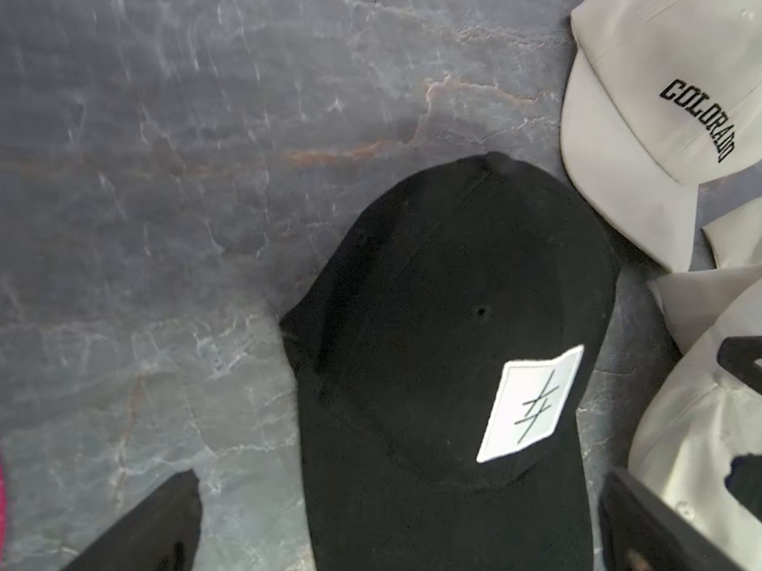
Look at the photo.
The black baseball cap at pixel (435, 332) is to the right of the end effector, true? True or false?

true

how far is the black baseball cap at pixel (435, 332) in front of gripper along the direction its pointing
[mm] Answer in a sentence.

The black baseball cap at pixel (435, 332) lies ahead of the gripper tips, along the gripper axis, by 68 mm.

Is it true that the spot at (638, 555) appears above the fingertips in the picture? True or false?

False.

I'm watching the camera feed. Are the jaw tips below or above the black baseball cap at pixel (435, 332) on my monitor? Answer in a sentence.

In the picture, the jaw tips are below the black baseball cap at pixel (435, 332).

